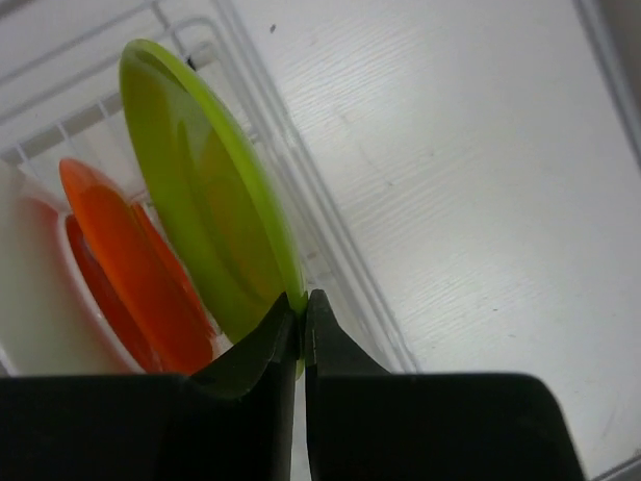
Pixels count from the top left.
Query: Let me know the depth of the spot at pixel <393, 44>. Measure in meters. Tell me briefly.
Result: The estimated depth of the spot at pixel <393, 44> from the camera is 0.288m.
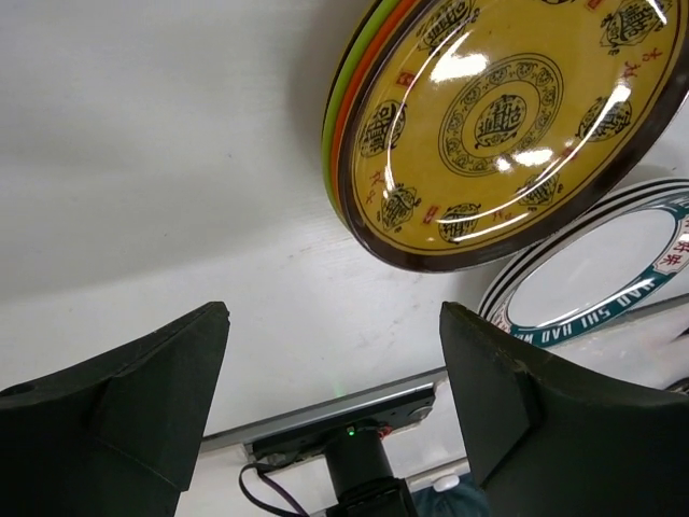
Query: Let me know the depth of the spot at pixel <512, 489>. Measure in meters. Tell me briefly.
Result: The estimated depth of the spot at pixel <512, 489> from the camera is 0.084m.
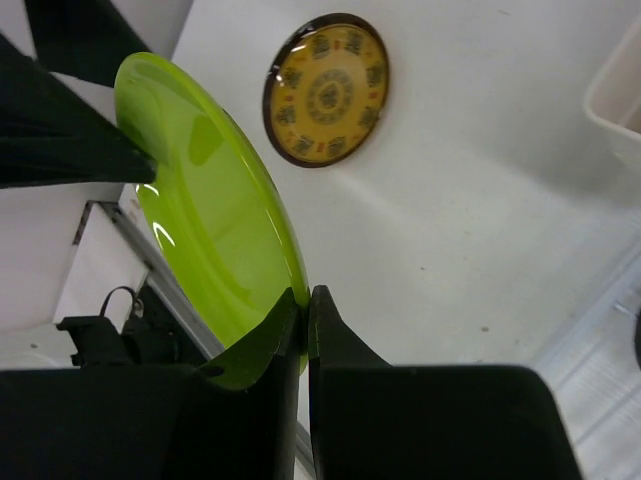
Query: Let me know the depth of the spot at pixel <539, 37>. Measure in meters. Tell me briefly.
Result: The estimated depth of the spot at pixel <539, 37> from the camera is 0.293m.
